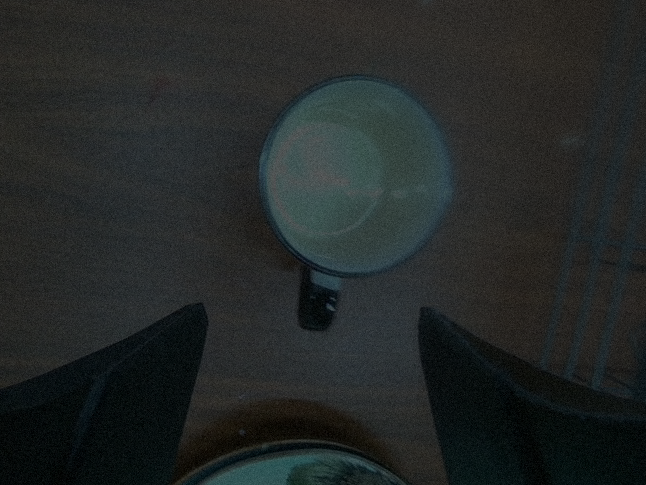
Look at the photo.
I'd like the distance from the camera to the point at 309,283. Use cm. 20.0
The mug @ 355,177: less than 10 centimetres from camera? No.
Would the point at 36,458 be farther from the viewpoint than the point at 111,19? No.
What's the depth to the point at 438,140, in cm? 18.7
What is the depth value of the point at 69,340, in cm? 25.2
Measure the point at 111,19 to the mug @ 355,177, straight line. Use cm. 16.6
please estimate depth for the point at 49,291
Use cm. 24.7
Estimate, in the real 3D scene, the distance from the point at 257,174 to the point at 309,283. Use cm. 9.2
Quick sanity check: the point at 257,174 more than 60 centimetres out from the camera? No.
